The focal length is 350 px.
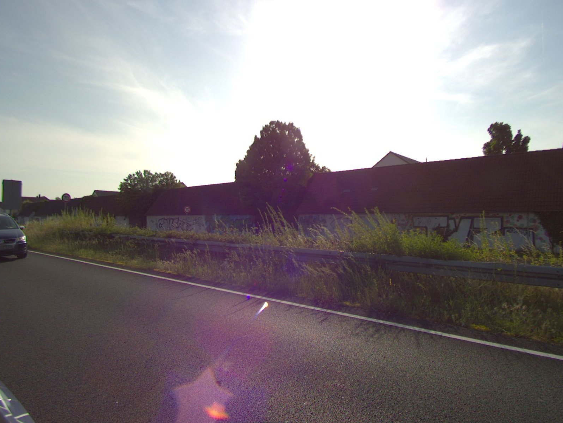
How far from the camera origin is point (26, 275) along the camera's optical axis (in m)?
9.18

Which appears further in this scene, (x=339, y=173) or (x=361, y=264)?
(x=339, y=173)

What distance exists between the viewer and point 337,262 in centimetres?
753

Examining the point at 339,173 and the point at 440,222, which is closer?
the point at 440,222

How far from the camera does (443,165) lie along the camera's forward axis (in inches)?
1094

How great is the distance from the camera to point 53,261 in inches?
467

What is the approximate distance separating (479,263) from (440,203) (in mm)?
21100

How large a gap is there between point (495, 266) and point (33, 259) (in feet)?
47.1

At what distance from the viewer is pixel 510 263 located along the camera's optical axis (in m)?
5.66

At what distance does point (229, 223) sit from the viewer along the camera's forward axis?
40.4 m

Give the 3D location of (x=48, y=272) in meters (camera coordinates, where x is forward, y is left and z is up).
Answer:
(9.58, 6.47, -1.64)

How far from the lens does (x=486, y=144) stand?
118ft

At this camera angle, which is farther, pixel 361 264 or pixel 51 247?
pixel 51 247

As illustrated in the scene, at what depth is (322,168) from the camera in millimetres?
39297

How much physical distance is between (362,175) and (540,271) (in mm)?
27239

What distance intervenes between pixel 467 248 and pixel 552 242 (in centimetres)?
1932

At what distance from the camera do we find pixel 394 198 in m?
28.2

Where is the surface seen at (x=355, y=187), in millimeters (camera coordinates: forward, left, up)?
(31751, -6593, 2144)

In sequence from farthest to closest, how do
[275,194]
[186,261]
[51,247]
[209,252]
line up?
1. [275,194]
2. [51,247]
3. [209,252]
4. [186,261]

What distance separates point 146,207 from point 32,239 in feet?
117

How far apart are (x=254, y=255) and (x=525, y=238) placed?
20.1 metres

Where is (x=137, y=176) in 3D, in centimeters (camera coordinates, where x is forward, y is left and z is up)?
(5621, 2341, 546)

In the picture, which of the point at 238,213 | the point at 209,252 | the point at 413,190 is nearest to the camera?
the point at 209,252
